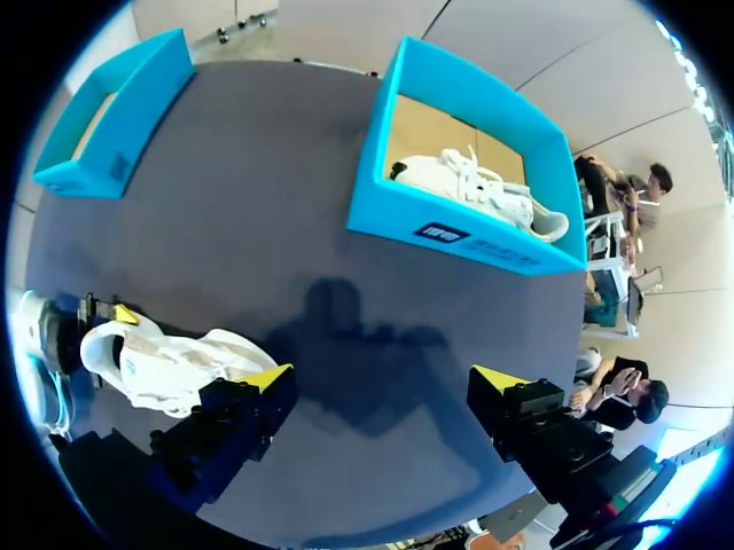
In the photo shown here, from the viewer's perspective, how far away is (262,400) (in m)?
0.069

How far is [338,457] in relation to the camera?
29.0cm

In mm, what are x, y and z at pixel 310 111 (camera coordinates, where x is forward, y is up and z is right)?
(309, 277, -118)

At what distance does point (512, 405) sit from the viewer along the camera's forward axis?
6.9 centimetres

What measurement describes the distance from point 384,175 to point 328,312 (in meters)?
0.212

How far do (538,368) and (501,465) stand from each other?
0.251 metres

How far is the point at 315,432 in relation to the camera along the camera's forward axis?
28.4cm

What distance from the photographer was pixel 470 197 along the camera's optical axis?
11.06 inches

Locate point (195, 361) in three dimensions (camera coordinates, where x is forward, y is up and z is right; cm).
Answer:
(17.6, -7.9, -18.4)

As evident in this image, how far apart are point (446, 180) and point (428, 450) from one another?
424 millimetres

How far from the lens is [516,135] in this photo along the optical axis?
0.391 metres

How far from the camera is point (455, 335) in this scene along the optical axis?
1.183ft

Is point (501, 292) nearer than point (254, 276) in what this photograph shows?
No

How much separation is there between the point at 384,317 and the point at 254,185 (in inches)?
10.26

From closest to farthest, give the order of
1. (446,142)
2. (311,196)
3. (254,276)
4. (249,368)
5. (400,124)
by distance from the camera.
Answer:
(249,368) < (254,276) < (311,196) < (400,124) < (446,142)

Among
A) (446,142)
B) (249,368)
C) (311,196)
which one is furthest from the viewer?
(446,142)

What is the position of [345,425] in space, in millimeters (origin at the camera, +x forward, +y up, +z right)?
(298, -205, -53)

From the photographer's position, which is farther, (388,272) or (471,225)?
(388,272)

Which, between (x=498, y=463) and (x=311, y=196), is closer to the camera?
(x=311, y=196)

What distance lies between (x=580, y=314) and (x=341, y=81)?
803 millimetres

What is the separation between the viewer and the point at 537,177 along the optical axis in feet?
1.345

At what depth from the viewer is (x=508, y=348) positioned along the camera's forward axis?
0.397 metres

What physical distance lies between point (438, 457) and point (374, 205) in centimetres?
42.0
